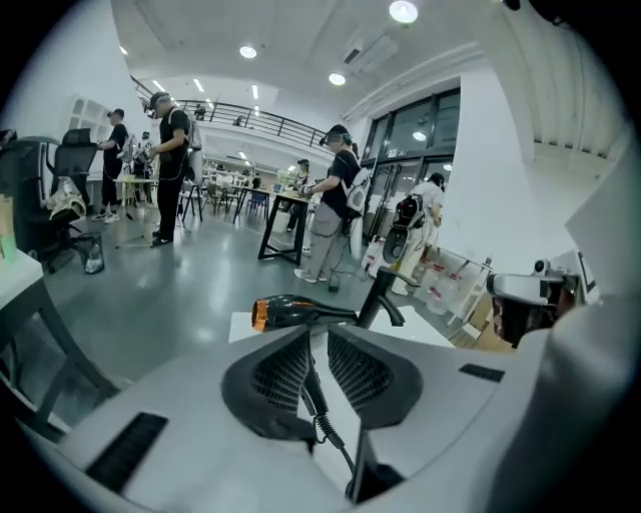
(1) Can you tell how far point (312, 245) is from the camera?
Solution: Point (312, 245) sits 1.38 metres from the camera.
(2) Checking: how far is point (444, 221) from my camera right now?
Solution: The depth at point (444, 221) is 1.97 metres.
(3) When you look at this picture and think about how far things are from the camera, which would you say is nearer, point (387, 289) or the hair dryer at (300, 310)?
Solution: Out of point (387, 289) and the hair dryer at (300, 310), closest to the camera is the hair dryer at (300, 310).
(4) How far away does point (215, 137) sit from the point where this was shot?
Solution: In this image, the depth of point (215, 137) is roughly 3.83 metres.
(5) depth of point (311, 287)
Solution: The camera is separated from point (311, 287) by 1.39 metres.
(6) I'd like the distance from the camera to point (322, 210).
Solution: Seen from the camera, point (322, 210) lies at a depth of 1.24 metres.
(7) If I'm looking through this camera, how far away is point (438, 272)?
Solution: The distance between the lens and point (438, 272) is 1.63 metres.
